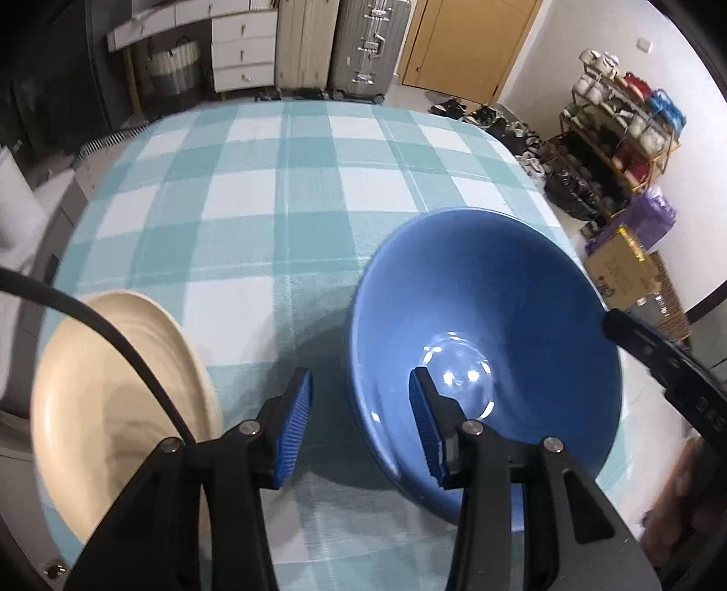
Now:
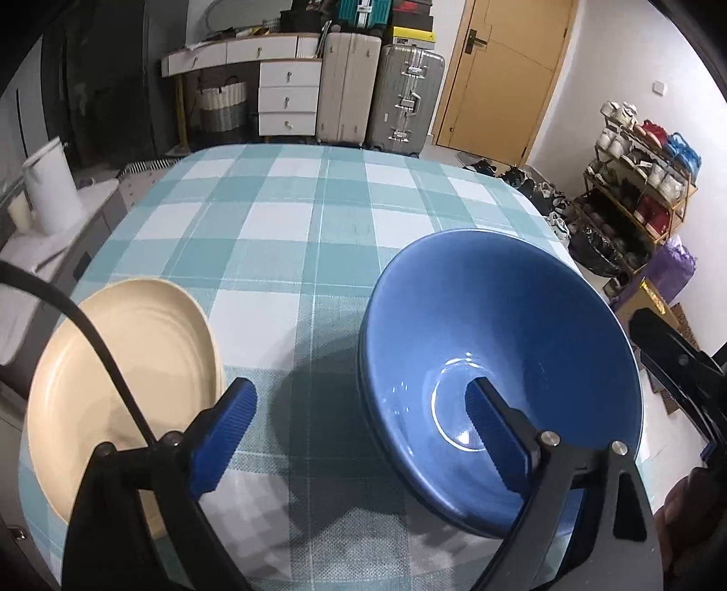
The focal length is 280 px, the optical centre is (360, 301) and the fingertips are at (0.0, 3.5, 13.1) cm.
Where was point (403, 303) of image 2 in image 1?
[388, 293]
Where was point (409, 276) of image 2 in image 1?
[394, 267]
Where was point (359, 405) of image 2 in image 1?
[344, 392]
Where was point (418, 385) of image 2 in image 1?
[401, 367]
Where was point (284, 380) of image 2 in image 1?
[269, 372]
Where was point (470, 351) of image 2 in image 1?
[454, 329]
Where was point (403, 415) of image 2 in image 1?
[382, 402]
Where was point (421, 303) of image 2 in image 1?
[406, 289]
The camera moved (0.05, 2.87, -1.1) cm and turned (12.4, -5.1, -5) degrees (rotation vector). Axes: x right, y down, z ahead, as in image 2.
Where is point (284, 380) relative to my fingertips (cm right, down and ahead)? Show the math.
Match in image 1: (269, 372)
Lens distortion: small
With the camera's turn undone = (269, 372) rotated by (-12.4, 5.1, 5) degrees = (281, 430)
Disparity in y = 430 - 380 = 50 px
Pixels from centre = 430 - 301 = 129 px
Depth = (focal length · move down - pixels from centre · move ahead) / disparity = (280 · 2.87 - 129 · (-1.1)) / 50 = (803.6 - (-141.9)) / 50 = 945.5 / 50 = 18.9 cm
Right of the camera ≈ -5.5 cm
Down from the camera ≈ 5.6 cm
Offset = (right, down, depth) - fingertips = (-5.5, 5.6, 18.9) - (0.0, 3.5, 13.1) = (-5.5, 2.1, 5.8) cm
Between the fingers? no
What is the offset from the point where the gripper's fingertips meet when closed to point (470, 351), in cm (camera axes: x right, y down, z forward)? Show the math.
Match in image 1: (454, 329)
Lens distortion: small
With the camera's turn undone = (454, 329) rotated by (-12.4, 5.1, 5) degrees = (483, 405)
Disparity in y = 405 - 351 = 54 px
Pixels from centre = 405 - 301 = 104 px
Depth = (focal length · move down - pixels from centre · move ahead) / disparity = (280 · 2.87 - 104 · (-1.1)) / 54 = (803.6 - (-114.4)) / 54 = 918 / 54 = 17.0 cm
Right of the camera ≈ 7.1 cm
Down from the camera ≈ 3.2 cm
Offset = (right, down, depth) - fingertips = (7.1, 3.2, 17.0) - (0.0, 3.5, 13.1) = (7.1, -0.3, 3.9) cm
Between the fingers? no
